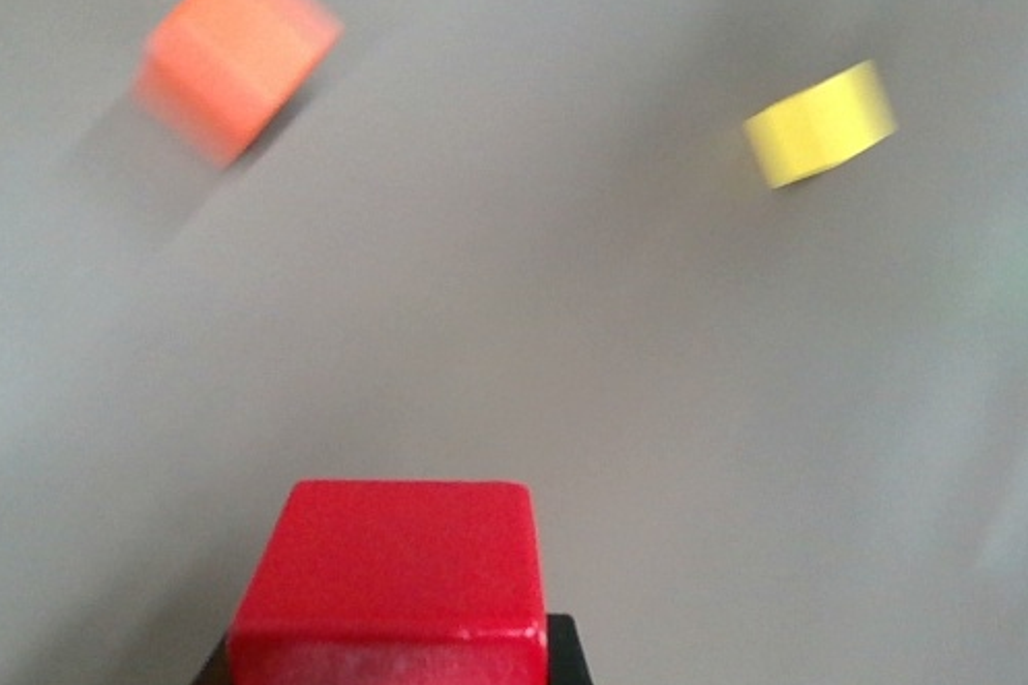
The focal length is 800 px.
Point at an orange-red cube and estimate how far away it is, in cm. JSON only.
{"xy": [230, 54], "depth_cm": 31.4}
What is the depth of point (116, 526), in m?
0.307
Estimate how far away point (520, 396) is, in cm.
40.3
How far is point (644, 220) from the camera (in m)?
0.459
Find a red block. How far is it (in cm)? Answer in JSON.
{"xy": [387, 638], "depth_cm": 11.9}
